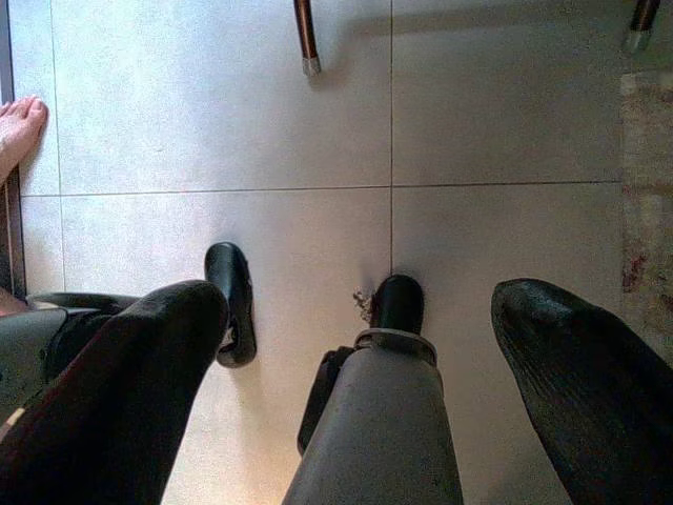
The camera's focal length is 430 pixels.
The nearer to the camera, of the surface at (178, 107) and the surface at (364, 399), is the surface at (364, 399).
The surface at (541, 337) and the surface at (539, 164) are 56.3 centimetres apart.
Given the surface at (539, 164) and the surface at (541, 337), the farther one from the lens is the surface at (539, 164).
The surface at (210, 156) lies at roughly 66.2 centimetres from the camera.
